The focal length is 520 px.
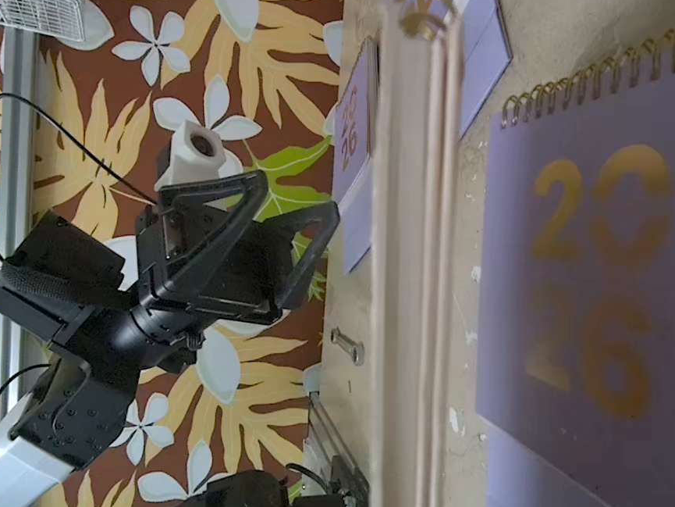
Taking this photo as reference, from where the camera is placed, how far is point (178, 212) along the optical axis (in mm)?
345

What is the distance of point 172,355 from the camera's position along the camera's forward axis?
1.346 ft

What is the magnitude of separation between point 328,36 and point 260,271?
55.7 cm

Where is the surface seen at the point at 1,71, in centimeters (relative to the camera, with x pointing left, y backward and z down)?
(42.2, -73.8, -21.3)

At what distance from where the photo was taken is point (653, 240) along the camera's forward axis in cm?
14.3

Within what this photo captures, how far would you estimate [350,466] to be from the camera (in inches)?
23.49

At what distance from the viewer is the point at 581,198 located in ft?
0.577

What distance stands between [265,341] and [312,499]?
322 mm

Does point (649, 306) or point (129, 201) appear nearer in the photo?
point (649, 306)

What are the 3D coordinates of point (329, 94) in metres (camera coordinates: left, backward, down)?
(0.006, -0.839, -0.228)

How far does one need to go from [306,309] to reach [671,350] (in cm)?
72.4

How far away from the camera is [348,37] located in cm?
73.2

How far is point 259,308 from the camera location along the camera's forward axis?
14.76 inches

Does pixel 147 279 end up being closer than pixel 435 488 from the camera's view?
No

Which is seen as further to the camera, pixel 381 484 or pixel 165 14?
pixel 165 14

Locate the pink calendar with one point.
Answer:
[414, 301]

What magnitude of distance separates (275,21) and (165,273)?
23.31 inches

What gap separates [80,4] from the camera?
65.7 centimetres
